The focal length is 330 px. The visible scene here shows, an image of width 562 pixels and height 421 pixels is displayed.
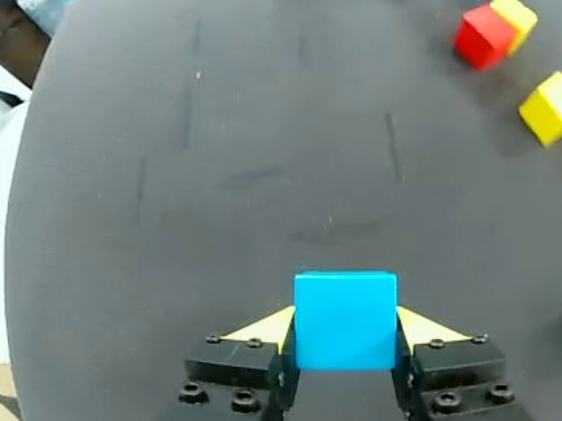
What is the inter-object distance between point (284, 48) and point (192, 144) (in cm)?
9.2

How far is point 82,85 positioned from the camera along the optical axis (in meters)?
0.245

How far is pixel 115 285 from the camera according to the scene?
197 millimetres

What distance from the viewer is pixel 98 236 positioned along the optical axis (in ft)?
0.678

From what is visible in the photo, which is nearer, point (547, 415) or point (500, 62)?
point (547, 415)

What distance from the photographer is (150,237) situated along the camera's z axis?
0.649 ft

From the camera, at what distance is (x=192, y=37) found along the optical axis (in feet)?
0.752

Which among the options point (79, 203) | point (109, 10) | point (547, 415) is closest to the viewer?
point (547, 415)

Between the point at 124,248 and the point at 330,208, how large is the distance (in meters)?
0.138

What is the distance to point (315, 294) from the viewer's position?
10.3 cm

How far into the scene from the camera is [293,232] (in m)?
0.182

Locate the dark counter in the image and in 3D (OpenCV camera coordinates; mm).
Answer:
[223, 119], at (-39, -58, 205)

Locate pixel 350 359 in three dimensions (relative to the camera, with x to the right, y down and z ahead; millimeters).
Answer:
(21, 50, 98)

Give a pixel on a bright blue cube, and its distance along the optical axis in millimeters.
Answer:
(346, 305), 101 millimeters

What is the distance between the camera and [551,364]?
0.132 m

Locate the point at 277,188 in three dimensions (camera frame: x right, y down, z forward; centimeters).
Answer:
(-0.2, -1.3, 18.9)

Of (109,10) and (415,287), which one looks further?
(109,10)

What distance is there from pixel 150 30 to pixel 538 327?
0.370 m

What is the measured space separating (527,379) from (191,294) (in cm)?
20.9
